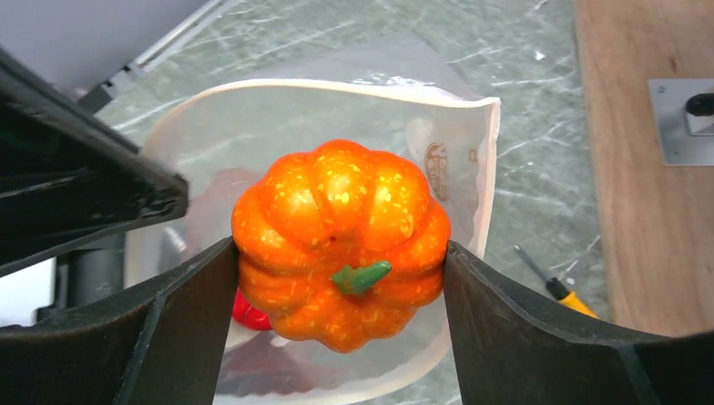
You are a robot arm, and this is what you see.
Question: camera to the yellow-handled screwdriver at (559, 288) distance pls
Report lengths in inches. Leave out the unit.
Answer: 15.0

Question: Estimate the camera's range to the orange toy pumpkin at (341, 220). Report lengths in inches. Leave out the unit.
Answer: 4.9

Question: Find the real distance, not the image one, between the surface at (158, 169) and the surface at (522, 160). Report lengths in inches. Leave out the unit.
Answer: 15.1

Question: Camera distance of the surface at (522, 160)? Report lengths in inches. Leave out the unit.
Answer: 16.9

Question: Quick one: depth of the surface at (158, 169)? Report lengths in inches. Leave out the unit.
Answer: 5.5

Question: Which has more distance from the camera: the surface at (8, 370) or the surface at (617, 70)?
Answer: surface at (617, 70)

